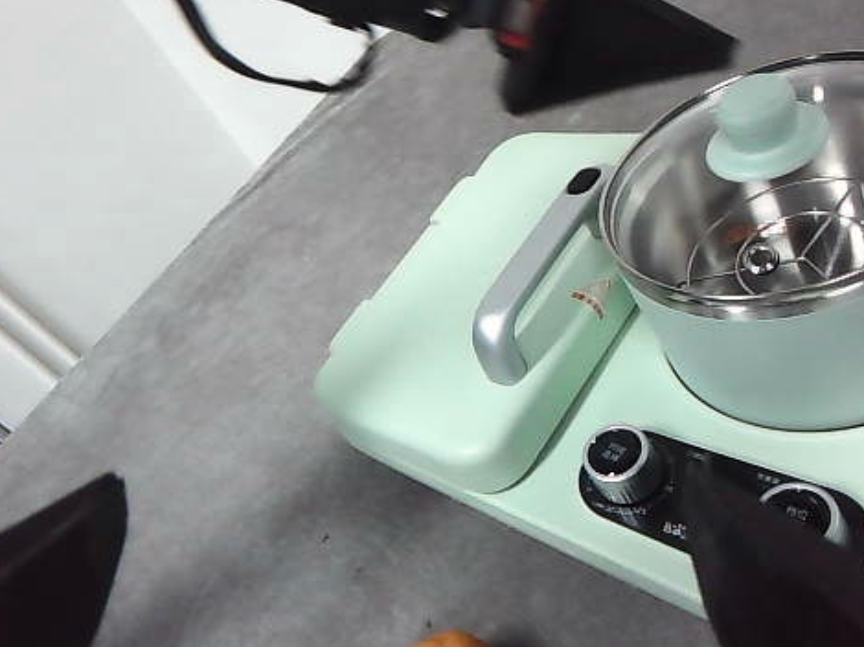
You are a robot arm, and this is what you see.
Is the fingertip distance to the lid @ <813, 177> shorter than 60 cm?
Yes.
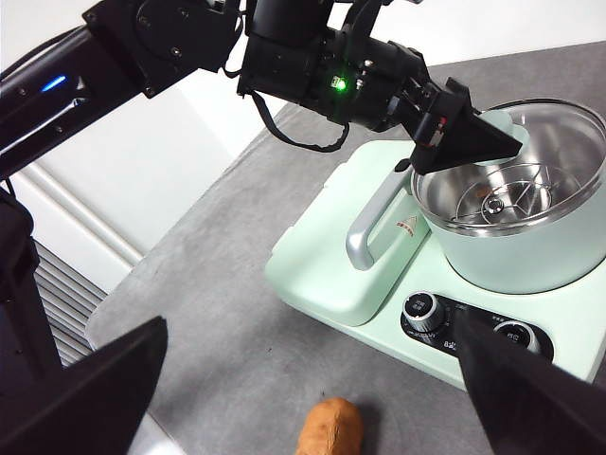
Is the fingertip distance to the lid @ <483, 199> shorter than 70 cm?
Yes.
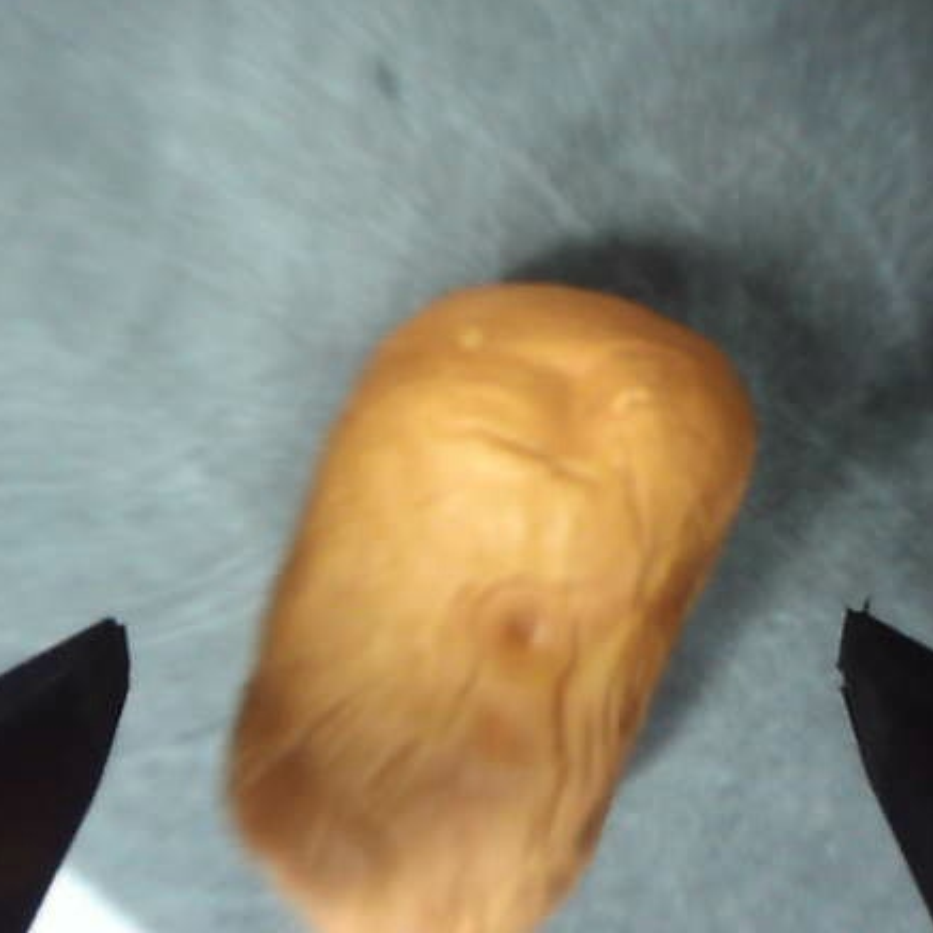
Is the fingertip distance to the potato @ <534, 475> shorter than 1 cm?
No.
